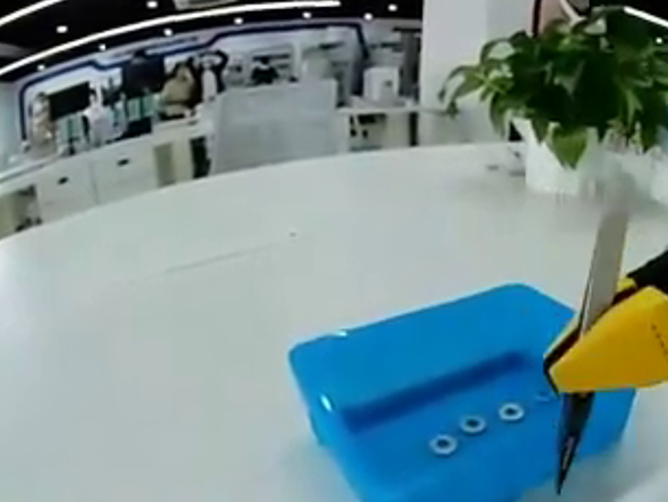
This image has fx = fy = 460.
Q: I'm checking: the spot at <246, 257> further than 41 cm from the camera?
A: yes
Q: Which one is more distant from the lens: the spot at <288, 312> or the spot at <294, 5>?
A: Of the spot at <288, 312> and the spot at <294, 5>, the one with the larger depth is the spot at <294, 5>.
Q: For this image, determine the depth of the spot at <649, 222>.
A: Looking through the camera, the spot at <649, 222> is about 56.9 cm away.
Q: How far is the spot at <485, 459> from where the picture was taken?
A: Measured from the camera, the spot at <485, 459> is 16.4 cm away.
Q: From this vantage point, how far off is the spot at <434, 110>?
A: Seen from the camera, the spot at <434, 110> lies at a depth of 324.8 cm.
